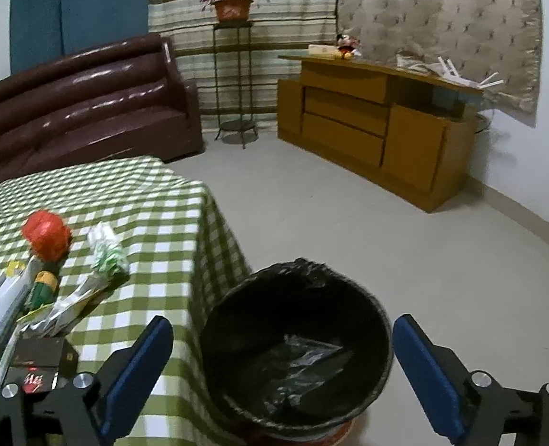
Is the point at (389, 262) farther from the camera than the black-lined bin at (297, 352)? Yep.
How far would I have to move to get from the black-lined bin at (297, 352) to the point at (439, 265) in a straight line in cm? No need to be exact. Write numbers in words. Ninety-five centimetres.
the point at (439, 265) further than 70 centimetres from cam Yep.
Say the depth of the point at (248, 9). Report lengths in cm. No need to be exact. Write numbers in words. One hundred sixty-five centimetres.
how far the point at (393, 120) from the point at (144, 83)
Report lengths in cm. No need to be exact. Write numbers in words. One hundred eighty-nine centimetres.
